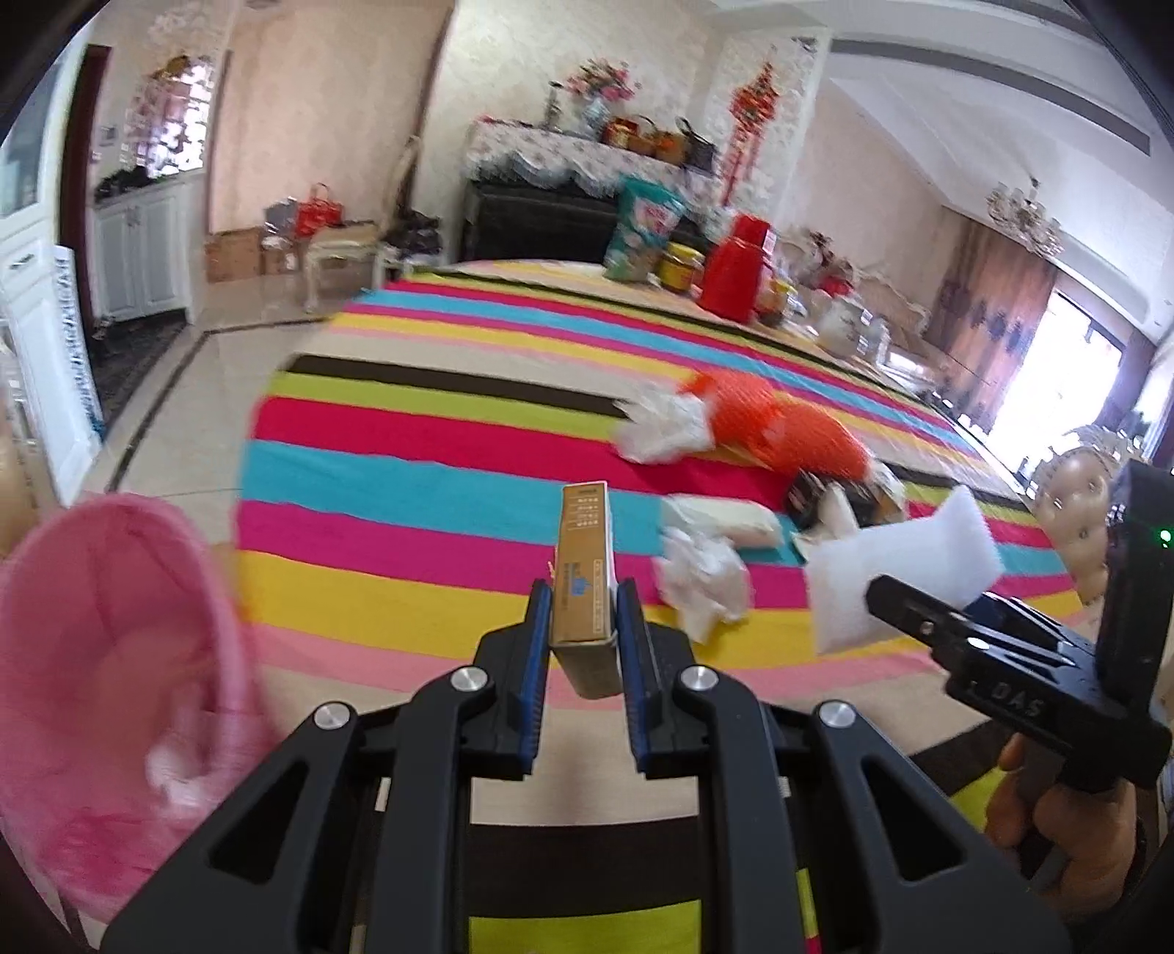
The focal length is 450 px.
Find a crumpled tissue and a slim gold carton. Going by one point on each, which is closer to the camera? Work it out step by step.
Crumpled tissue: pixel (705, 580), depth ~ 23.9 cm
Slim gold carton: pixel (584, 573), depth ~ 12.5 cm
Compare the depths: 12.5 < 23.9
Closer: slim gold carton
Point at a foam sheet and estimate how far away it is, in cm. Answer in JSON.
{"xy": [910, 566], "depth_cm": 17.1}
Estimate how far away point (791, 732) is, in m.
0.069
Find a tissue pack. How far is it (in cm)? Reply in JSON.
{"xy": [723, 518], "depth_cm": 30.1}
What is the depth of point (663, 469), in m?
0.378
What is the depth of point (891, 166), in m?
2.926
